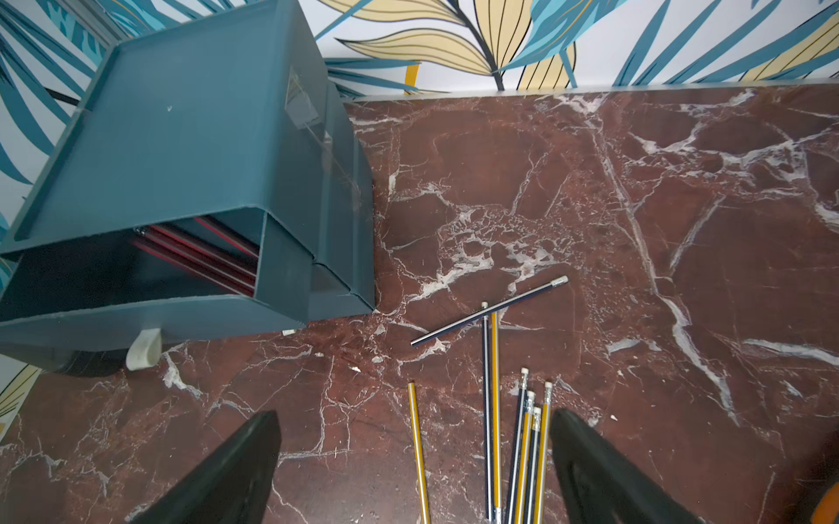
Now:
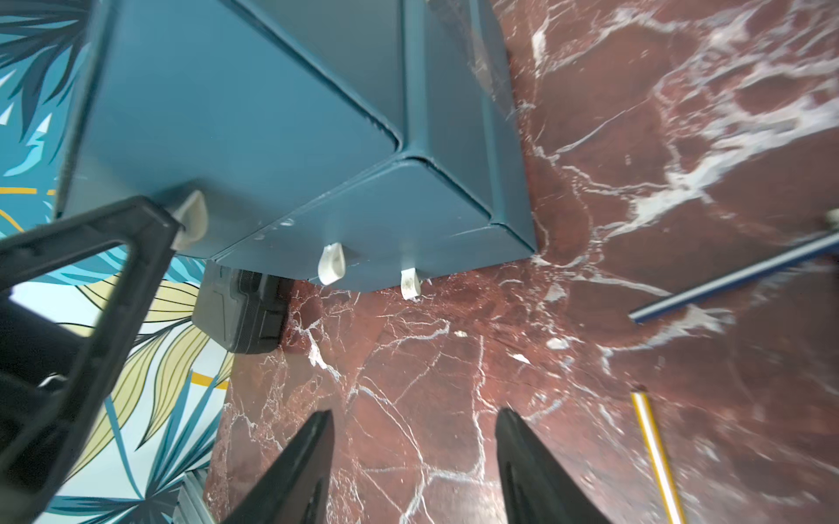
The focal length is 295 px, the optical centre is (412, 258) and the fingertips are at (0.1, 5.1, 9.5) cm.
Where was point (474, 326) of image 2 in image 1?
[329, 349]
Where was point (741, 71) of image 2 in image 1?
[467, 235]
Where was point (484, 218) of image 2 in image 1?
[346, 290]
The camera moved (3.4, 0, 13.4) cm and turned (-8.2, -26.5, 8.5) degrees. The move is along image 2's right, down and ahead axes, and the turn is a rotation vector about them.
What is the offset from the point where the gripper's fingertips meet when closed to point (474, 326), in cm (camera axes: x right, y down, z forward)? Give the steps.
In image 1: (329, 349)
Lens distortion: small, but non-square pixels can throw off triangulation
Depth ≈ 23.8 cm
Right of the camera ≈ 5.0 cm
Down from the camera ≈ 5.1 cm
Offset = (right, down, depth) - fingertips = (5.0, 5.1, 23.8) - (0.1, 5.1, 9.5) = (4.9, 0.0, 14.3) cm
Would closing now pinch that exact spot? no
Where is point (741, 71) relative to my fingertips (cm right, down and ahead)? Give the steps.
In image 1: (467, 235)
Lens distortion: small
Without the rotation = (467, 235) rotated by (8.2, 26.5, -8.5) degrees = (629, 158)
Shift in x = 629 - 741 = -112 px
Pixels from centre = 629 - 412 = 217 px
Depth = (focal length × move right - pixels from centre × move ahead) / shift = (295 × 3.4 - 217 × 13.4) / (-112) = (1003 - 2907.8) / (-112) = -1904.8 / (-112) = 17.0 cm
Right of the camera ≈ 19.1 cm
Down from the camera ≈ -10.0 cm
Offset = (right, down, depth) - fingertips = (19.1, -10.0, 17.0) - (0.1, 5.1, 9.5) = (19.0, -15.1, 7.5) cm
Would closing now pinch that exact spot? no
